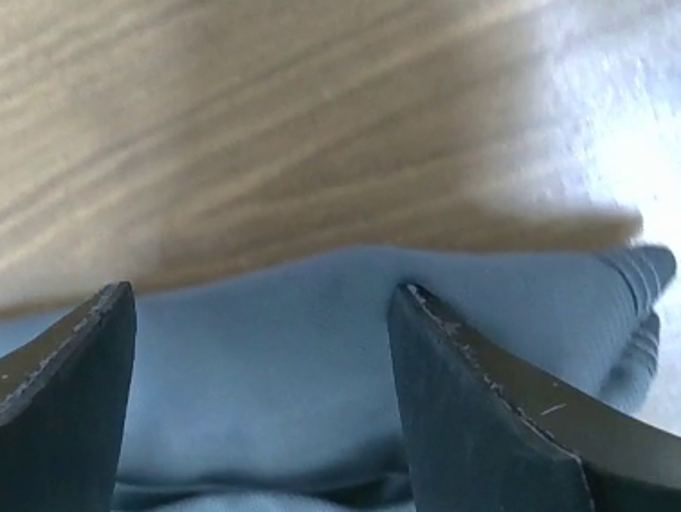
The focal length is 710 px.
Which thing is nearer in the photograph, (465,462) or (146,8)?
(465,462)

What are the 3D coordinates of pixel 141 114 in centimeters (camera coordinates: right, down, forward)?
(-4.4, -3.2, 15.3)

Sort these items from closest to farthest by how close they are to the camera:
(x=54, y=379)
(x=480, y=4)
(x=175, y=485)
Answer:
(x=54, y=379) → (x=480, y=4) → (x=175, y=485)

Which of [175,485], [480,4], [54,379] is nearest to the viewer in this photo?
[54,379]

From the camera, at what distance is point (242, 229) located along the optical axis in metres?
0.16

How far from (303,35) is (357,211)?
0.04m

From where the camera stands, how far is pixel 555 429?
0.08 m

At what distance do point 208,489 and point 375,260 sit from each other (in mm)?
74

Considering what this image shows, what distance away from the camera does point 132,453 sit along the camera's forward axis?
17.9cm

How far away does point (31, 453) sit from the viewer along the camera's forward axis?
0.08m

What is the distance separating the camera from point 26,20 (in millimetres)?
149

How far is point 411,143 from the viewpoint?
0.490 feet

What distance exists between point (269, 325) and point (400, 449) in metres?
0.04

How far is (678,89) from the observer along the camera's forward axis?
0.14 meters

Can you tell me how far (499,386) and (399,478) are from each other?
0.08 metres

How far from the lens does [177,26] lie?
146 millimetres

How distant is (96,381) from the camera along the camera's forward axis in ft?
0.38

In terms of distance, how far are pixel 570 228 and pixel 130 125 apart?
9.6cm

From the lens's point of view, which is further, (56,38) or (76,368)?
(56,38)

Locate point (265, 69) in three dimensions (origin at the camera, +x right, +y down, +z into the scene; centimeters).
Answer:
(-1.6, -3.9, 14.7)

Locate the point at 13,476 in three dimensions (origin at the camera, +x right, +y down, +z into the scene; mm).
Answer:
(-38, 26, 78)

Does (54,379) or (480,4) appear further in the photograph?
(480,4)

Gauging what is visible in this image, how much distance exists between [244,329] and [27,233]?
5.8cm
